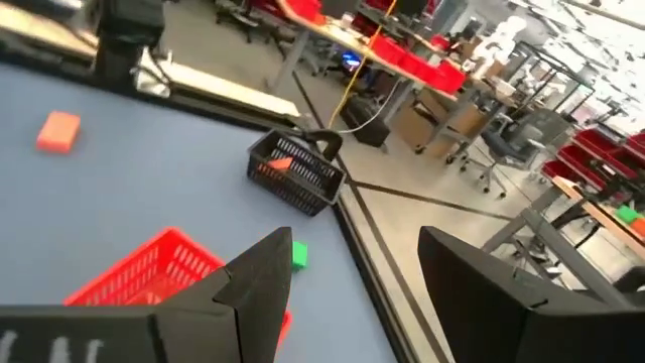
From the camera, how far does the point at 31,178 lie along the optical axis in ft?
1.121

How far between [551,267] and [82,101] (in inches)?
114.28

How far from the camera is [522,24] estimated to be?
286.9 centimetres

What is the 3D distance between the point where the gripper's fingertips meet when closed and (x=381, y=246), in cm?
194.2

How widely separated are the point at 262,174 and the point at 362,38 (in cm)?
248.3

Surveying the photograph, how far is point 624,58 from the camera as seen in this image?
3.704 meters

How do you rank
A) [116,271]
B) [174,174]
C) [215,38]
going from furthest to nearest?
[215,38] → [174,174] → [116,271]

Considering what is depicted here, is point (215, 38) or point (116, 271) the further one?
point (215, 38)

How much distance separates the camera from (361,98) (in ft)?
12.022

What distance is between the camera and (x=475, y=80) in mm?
3049

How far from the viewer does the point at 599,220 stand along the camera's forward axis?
1937 mm

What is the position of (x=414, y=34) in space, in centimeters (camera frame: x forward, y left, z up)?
(356.8, -100.6, 163.4)

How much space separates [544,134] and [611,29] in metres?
1.501

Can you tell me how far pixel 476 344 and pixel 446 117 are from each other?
359.1 centimetres

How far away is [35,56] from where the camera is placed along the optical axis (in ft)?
1.487

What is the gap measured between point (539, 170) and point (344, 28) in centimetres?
364.2

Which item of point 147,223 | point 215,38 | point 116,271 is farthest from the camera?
point 215,38

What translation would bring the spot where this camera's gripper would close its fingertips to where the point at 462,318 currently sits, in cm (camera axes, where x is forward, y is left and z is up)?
(-3.1, -2.3, -1.4)

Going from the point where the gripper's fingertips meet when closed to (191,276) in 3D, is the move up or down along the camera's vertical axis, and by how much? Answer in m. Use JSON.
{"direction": "down", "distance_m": 0.075}

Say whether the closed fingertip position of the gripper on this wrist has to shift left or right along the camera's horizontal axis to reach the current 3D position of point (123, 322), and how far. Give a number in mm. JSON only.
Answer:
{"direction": "left", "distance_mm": 32}

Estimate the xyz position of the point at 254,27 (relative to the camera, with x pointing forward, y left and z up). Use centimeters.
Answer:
(373.4, 79.3, 179.0)

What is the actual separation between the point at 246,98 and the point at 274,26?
12.103 ft

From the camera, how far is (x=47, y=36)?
0.517m

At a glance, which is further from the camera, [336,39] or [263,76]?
[263,76]

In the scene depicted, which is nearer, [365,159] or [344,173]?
[344,173]

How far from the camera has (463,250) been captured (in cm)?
8.3

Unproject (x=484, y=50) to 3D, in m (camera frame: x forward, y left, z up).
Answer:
(3.030, -1.507, 1.240)
